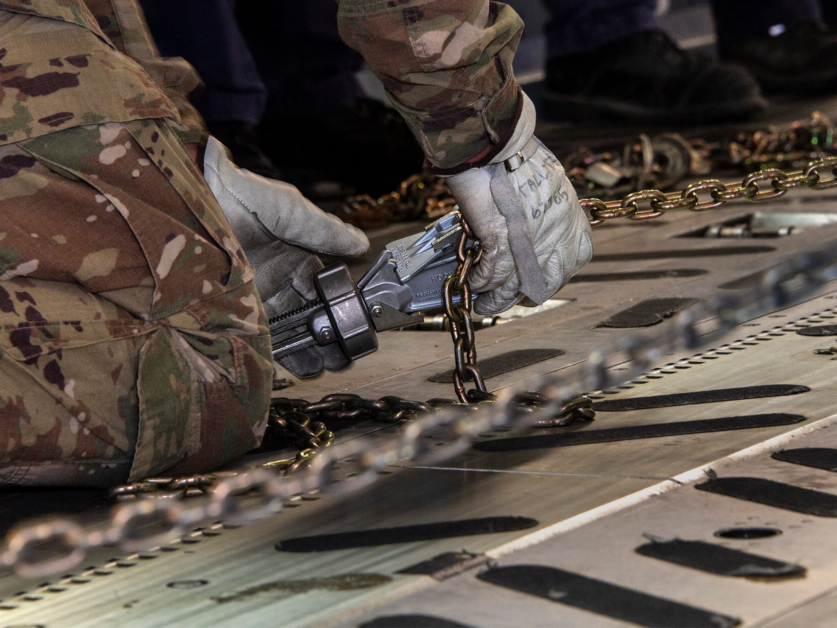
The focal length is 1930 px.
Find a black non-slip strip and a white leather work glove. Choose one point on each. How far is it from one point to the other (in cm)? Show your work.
Black non-slip strip: at (642, 431), depth ≈ 136.5 cm
White leather work glove: at (281, 243), depth ≈ 148.2 cm
Gap across the image ≈ 29.8 cm
Depth gap = 148.2 − 136.5 = 11.7 cm
Distance = √(gap across the image² + depth gap²) = √(29.8² + 11.7²) = 32.0 cm
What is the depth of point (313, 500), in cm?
129.9
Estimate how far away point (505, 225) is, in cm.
137.4
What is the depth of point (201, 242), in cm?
132.1
